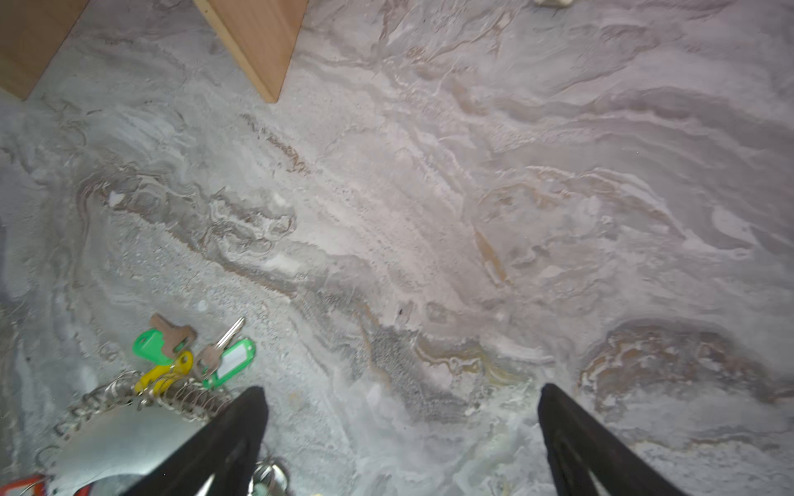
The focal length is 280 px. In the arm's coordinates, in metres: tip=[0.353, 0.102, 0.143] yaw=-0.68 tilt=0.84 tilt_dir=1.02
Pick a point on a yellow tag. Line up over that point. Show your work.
Yellow tag: at (180, 367)
Spot straight below the gripper: (419, 374)
Gap right in the image ≈ -0.204 m
Gap up in the image ≈ 0.005 m
Image right, in the arm's axes = (cos(yaw), sin(yaw)) = (cos(-0.68), sin(-0.68)) = (0.778, -0.629)
Image up, in the arm's axes = (-sin(yaw), cos(yaw)) = (0.629, 0.778)
Move = gap right * image right + gap up * image up = -0.204 * (0.778, -0.629) + 0.005 * (0.629, 0.778) = (-0.156, 0.132) m
Target = tip + move = (0.353, 0.102) + (-0.156, 0.132) = (0.197, 0.234) m
Length of the move = sqrt((-0.156)^2 + 0.132^2) = 0.204 m
Lined up already (within 0.02 m)? 0.204 >= 0.02, so no
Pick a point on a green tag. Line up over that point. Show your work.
Green tag: at (238, 355)
Spot straight below the gripper: (419, 374)
Gap right in the image ≈ -0.154 m
Gap up in the image ≈ 0.013 m
Image right, in the arm's axes = (cos(yaw), sin(yaw)) = (cos(-0.68), sin(-0.68)) = (0.778, -0.629)
Image up, in the arm's axes = (-sin(yaw), cos(yaw)) = (0.629, 0.778)
Move = gap right * image right + gap up * image up = -0.154 * (0.778, -0.629) + 0.013 * (0.629, 0.778) = (-0.112, 0.107) m
Target = tip + move = (0.353, 0.102) + (-0.112, 0.107) = (0.241, 0.209) m
Length of the move = sqrt((-0.112)^2 + 0.107^2) = 0.155 m
Lined up already (within 0.02 m)? 0.155 >= 0.02, so no
